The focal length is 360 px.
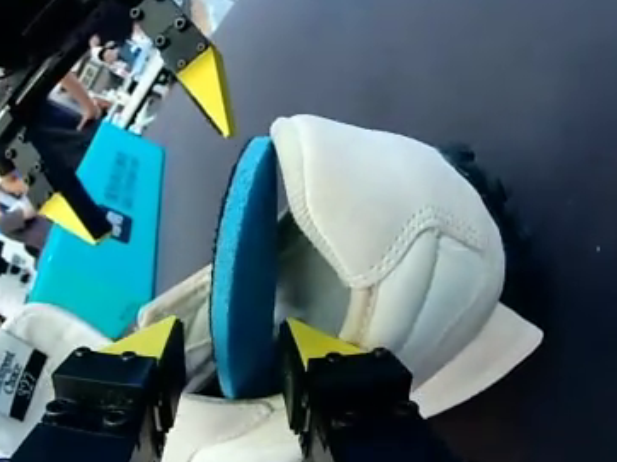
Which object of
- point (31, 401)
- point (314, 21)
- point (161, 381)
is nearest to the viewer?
point (161, 381)

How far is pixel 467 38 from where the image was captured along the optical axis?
0.201m

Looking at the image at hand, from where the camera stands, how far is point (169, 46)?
5.18 inches

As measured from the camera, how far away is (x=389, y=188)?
0.085m

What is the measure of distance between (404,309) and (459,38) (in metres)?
0.204

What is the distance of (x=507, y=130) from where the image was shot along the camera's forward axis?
167 millimetres

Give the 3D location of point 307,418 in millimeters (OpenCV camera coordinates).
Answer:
(2, 46, 81)

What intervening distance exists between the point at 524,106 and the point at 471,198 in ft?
0.360

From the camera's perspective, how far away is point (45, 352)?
122 mm

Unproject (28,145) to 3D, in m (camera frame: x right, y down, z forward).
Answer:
(-0.147, -0.042, 0.145)

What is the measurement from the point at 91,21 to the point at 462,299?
192 mm

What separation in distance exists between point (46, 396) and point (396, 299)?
0.148 meters

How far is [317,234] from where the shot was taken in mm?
82

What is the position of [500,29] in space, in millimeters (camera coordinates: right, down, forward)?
(131, -119, 182)

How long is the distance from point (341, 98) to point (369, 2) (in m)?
0.119

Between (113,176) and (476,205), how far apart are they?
54.8 centimetres

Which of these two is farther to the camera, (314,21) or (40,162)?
(314,21)

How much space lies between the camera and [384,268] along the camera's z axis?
86 mm

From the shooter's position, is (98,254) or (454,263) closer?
(454,263)

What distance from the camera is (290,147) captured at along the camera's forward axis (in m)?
0.085

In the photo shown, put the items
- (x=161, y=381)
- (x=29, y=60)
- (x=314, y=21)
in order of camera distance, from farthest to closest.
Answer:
(x=314, y=21) → (x=29, y=60) → (x=161, y=381)

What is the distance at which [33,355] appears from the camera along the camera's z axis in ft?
0.385

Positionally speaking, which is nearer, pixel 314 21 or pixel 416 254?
pixel 416 254
